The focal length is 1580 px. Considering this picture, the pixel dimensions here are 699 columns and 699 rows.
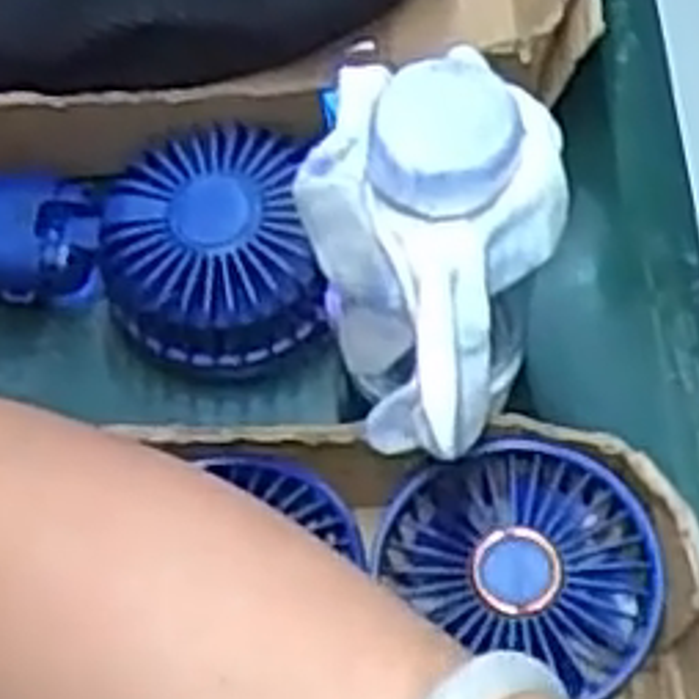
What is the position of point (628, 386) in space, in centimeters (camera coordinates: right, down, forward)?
(10.1, 1.3, 57.1)

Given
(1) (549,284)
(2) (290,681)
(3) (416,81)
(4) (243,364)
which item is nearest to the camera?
(2) (290,681)

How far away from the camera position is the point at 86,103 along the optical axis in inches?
21.24

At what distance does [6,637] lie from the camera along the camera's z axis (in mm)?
386

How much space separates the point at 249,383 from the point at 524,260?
14.5 cm

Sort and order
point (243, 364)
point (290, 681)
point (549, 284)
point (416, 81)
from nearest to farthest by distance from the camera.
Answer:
point (290, 681), point (416, 81), point (243, 364), point (549, 284)

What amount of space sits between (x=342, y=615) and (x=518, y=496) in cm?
13.2

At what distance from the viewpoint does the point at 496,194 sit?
43.6 centimetres

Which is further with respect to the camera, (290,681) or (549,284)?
(549,284)

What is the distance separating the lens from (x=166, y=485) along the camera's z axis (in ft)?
1.338

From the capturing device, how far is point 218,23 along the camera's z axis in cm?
57.0

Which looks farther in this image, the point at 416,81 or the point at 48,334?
the point at 48,334

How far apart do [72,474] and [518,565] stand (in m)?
0.141

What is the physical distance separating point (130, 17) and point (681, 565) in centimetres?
27.5

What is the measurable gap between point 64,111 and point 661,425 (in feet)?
0.771

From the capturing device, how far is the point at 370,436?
485 millimetres

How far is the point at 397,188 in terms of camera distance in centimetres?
43.7

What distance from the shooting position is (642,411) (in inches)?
22.20

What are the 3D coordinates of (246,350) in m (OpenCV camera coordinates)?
(-0.035, 0.000, 0.544)

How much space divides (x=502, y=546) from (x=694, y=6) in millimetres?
282

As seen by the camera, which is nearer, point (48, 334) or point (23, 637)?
point (23, 637)

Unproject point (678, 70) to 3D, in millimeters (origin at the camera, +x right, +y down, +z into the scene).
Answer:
(129, -110, 612)

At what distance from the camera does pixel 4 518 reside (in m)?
0.385
